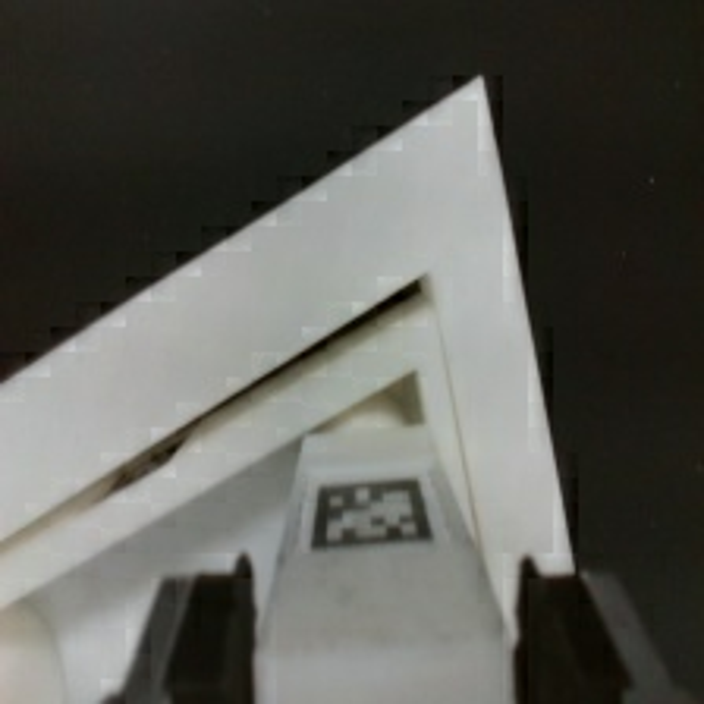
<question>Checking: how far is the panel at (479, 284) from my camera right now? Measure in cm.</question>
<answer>Looks like 11.6 centimetres.</answer>
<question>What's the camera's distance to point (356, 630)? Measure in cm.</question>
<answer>About 6.9 centimetres from the camera.</answer>
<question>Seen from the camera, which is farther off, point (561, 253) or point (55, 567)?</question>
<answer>Point (561, 253) is more distant.</answer>
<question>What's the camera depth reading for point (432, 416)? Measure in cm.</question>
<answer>Roughly 11.9 centimetres.</answer>
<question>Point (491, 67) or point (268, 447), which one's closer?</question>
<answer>Point (268, 447) is the nearer one.</answer>
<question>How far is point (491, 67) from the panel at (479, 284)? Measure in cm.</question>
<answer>The distance is about 4.5 centimetres.</answer>
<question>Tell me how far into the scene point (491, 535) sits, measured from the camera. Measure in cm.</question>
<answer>12.1 centimetres from the camera.</answer>
